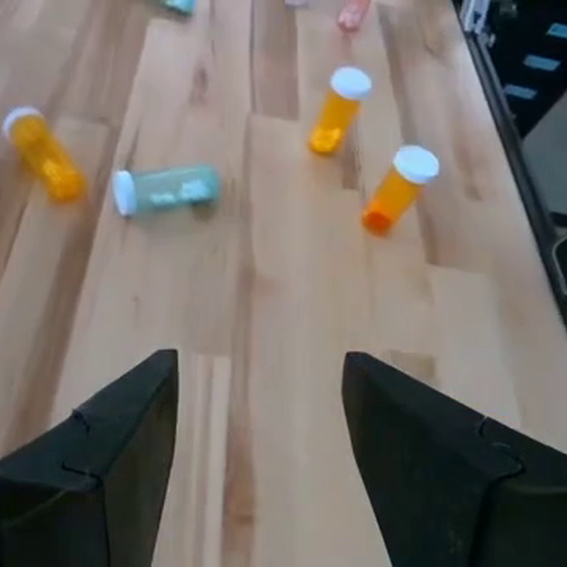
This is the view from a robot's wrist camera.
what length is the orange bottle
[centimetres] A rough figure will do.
7 cm
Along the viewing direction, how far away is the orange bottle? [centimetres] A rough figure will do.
32 cm
